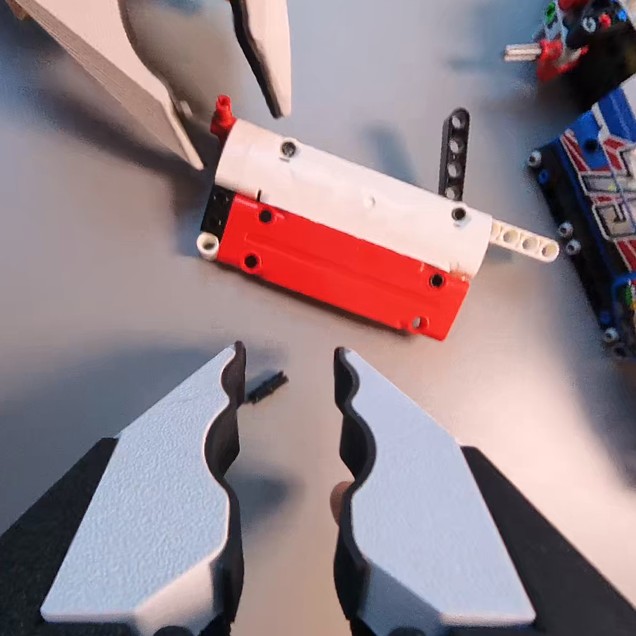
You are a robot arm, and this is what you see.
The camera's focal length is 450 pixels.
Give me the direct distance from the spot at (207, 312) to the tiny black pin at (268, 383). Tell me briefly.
Close to 3.5 cm.
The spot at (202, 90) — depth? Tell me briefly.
18.5 cm, roughly.
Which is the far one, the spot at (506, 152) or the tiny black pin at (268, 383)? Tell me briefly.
The spot at (506, 152) is deeper.
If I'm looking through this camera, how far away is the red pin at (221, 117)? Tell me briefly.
Around 16.3 cm.
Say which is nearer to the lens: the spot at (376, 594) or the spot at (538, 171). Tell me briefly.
The spot at (376, 594), by the look of it.
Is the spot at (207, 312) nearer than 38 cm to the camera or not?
Yes.
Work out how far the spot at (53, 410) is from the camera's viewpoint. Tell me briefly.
The depth is 14.7 cm.
